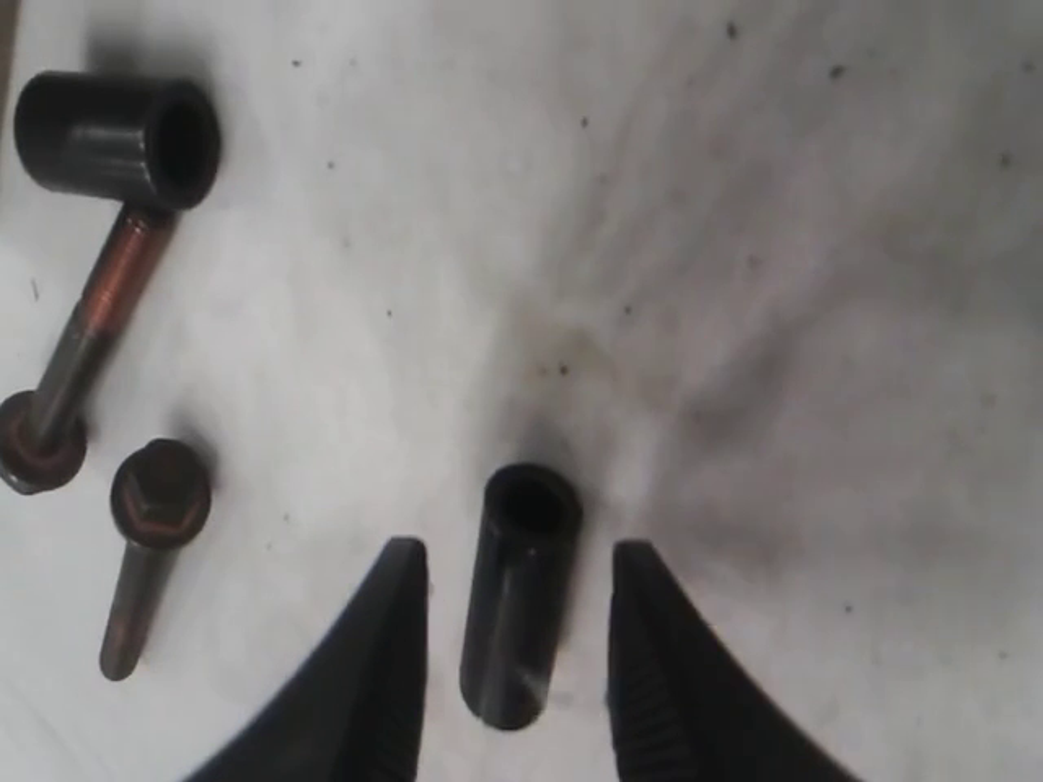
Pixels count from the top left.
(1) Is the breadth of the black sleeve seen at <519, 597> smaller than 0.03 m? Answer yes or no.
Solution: Yes
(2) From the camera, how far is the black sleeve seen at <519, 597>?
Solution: 0.134 m
